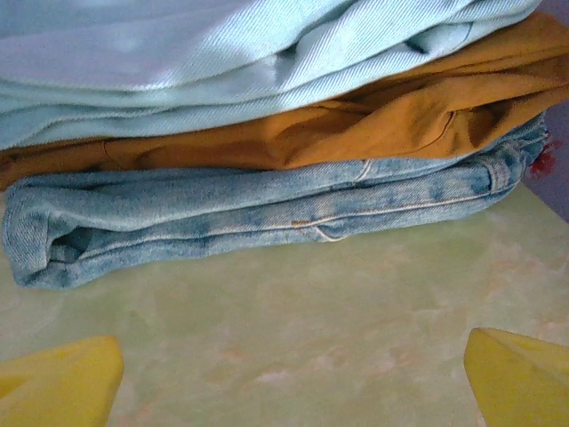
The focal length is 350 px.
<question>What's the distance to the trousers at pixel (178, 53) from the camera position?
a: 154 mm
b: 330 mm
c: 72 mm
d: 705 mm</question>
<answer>a</answer>
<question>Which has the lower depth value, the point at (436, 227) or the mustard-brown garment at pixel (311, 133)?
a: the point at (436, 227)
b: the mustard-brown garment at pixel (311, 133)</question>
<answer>b</answer>
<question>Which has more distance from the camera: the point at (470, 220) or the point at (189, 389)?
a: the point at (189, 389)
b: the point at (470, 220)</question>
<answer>b</answer>
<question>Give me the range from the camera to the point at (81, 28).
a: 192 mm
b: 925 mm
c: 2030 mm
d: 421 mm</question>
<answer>a</answer>
